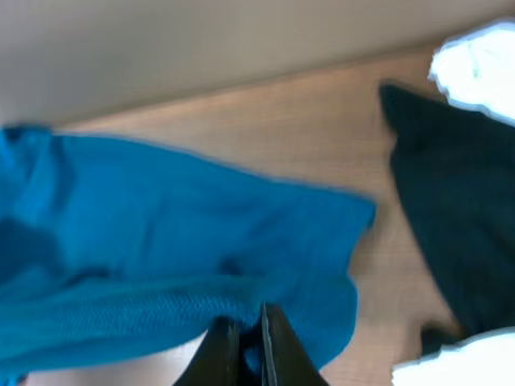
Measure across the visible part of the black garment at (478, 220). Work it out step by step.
Physical span ≈ 20.0 cm
Opposite edges: (461, 110), (496, 328)
Apparent span = √((496 - 461)² + (328 - 110)²) = 221 px
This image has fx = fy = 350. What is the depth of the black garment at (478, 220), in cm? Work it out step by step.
Depth = focal length × physical span / apparent span = 350 × 20.0 / 221 = 31.7 cm
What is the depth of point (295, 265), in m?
0.361
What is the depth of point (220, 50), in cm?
37.7
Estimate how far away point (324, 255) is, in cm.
35.5
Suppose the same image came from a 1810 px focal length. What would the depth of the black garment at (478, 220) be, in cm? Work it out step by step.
Depth = focal length × physical span / apparent span = 1810 × 20.0 / 221 = 163.8 cm
